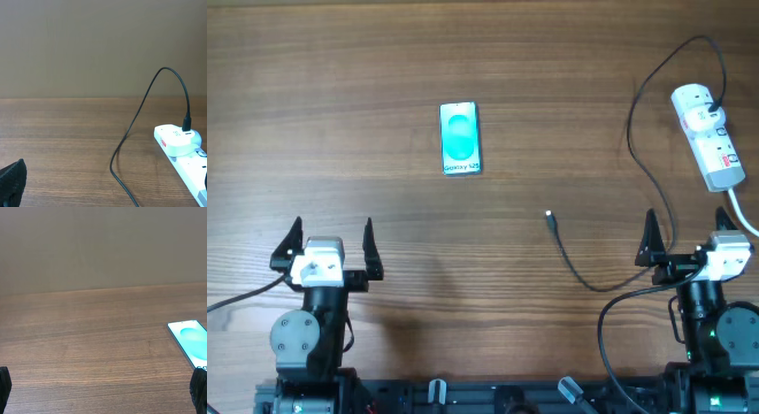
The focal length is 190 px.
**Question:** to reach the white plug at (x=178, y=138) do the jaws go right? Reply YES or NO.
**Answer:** YES

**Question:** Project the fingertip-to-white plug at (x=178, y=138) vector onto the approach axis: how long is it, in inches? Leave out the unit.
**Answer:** 7.8

